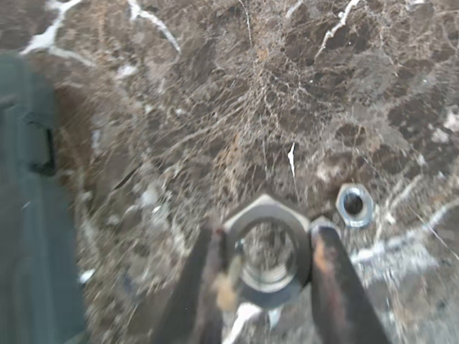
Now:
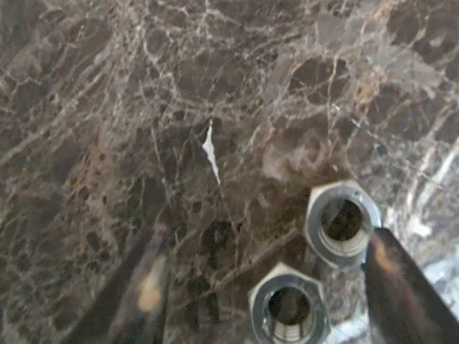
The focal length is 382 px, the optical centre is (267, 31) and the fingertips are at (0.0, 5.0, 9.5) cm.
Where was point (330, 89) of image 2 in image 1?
[355, 141]
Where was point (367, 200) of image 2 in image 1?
[367, 197]
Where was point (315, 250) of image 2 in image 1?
[341, 216]
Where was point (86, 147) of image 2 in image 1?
[228, 143]
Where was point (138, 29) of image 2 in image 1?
[262, 89]
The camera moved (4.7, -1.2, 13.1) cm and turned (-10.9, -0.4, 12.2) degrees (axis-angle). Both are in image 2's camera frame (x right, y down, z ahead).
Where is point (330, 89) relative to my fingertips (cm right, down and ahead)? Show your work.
Match in image 1: (355, 141)
Lens distortion: small, but non-square pixels can throw off triangulation
Estimated depth: about 12.4 cm
Right of the camera = (x - centre x) * depth / focal length = (330 - 267) * 12.4 / 382 = 2.0 cm
Down from the camera = (y - centre y) * depth / focal length = (89 - 31) * 12.4 / 382 = 1.9 cm
From the fingertips = (right, down, depth) - fingertips = (2.0, 1.9, 12.4) - (0.0, 5.0, 9.5) = (2.0, -3.1, 2.9) cm
Between the fingers? no
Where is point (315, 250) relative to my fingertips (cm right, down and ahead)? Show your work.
Match in image 1: (341, 216)
Lens distortion: small
Without the rotation = (341, 216) rotated by (10.9, 0.4, -12.2) degrees = (367, 115)
Parallax in y = 115 - 250 = -135 px
Pixels from centre = 115 - 31 = 84 px
Depth = (focal length * move down - pixels from centre * move ahead) / parallax = (382 * (-1.2) - 84 * 13.1) / (-135) = (-458.4 - 1100.4) / (-135) = -1558.8 / (-135) = 11.5 cm
Right of the camera: about 1.5 cm
Down from the camera: about 6.1 cm
From the fingertips = (right, down, depth) - fingertips = (1.5, 6.1, 11.5) - (0.0, 5.0, 9.5) = (1.5, 1.1, 2.0) cm
Between the fingers? no
